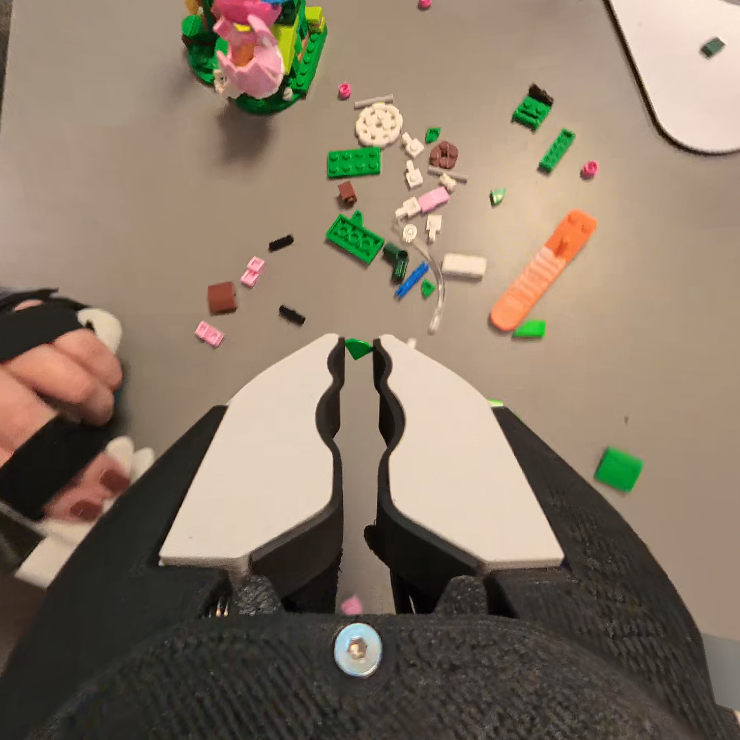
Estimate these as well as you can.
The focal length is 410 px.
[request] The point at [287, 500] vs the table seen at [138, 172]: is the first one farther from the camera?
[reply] no
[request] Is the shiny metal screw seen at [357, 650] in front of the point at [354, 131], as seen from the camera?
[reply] yes
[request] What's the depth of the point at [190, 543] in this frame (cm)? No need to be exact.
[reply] 6cm
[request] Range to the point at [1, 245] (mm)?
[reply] 280mm
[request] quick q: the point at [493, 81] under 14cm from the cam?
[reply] no
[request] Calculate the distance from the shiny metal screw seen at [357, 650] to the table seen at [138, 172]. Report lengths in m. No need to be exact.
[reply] 0.32m
